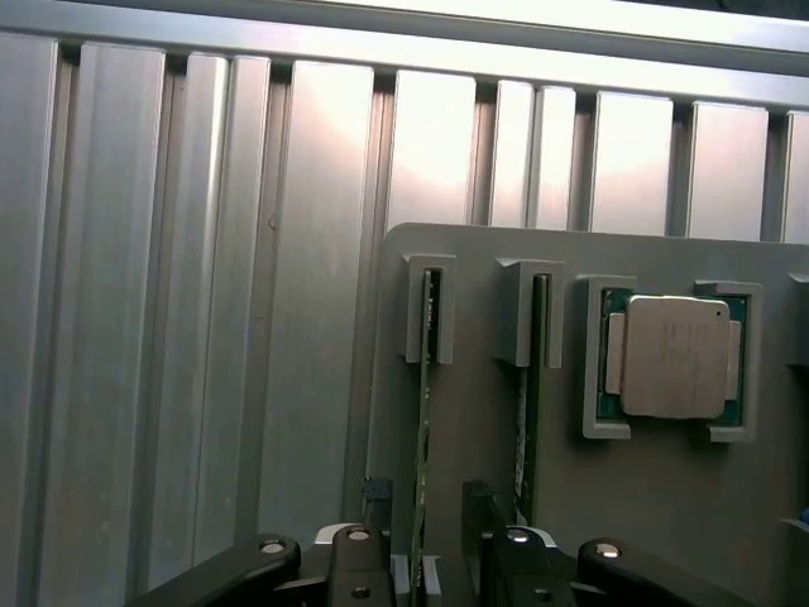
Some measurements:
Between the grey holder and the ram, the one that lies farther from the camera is the grey holder.
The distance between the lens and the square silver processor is 174 millimetres.
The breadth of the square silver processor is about 40 millimetres.
